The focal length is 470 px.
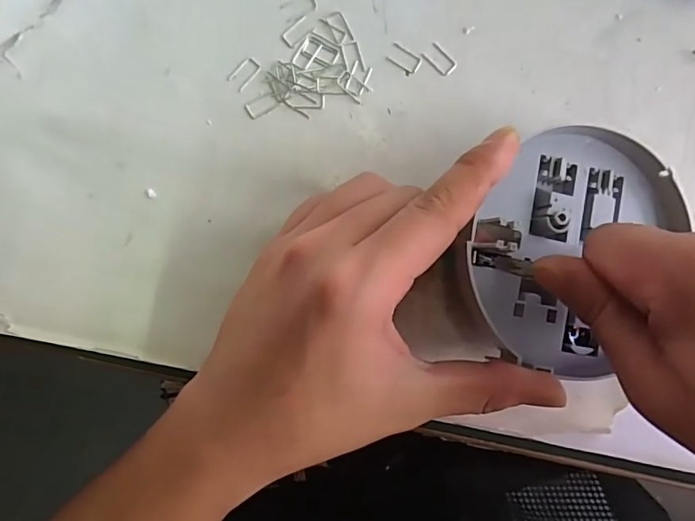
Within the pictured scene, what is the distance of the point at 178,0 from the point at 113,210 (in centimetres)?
10.6

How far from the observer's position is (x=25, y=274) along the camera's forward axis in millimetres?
223

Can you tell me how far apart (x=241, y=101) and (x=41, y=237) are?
114 millimetres

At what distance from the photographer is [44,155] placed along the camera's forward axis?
22.5cm

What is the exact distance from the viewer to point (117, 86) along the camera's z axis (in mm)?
227

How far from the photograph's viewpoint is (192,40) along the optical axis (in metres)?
0.229

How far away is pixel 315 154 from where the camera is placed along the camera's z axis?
0.748 ft

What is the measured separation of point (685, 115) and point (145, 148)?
0.850 ft

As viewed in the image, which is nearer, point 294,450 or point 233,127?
point 294,450

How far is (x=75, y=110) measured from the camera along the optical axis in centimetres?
22.7

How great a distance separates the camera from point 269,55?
228mm

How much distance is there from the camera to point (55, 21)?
22.8cm

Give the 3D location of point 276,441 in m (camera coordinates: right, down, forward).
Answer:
(-0.026, 0.066, 0.173)

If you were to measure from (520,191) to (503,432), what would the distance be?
4.31 inches

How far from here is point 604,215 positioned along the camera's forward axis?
208 mm

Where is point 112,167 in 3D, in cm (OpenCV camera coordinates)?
(-11.2, -4.5, 22.7)

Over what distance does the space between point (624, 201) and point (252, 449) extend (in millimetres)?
189

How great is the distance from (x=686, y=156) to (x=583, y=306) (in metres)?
0.116

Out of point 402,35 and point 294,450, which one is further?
point 402,35

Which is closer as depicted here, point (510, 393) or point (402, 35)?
point (510, 393)

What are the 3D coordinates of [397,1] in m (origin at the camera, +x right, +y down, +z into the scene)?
(0.024, -0.124, 0.228)
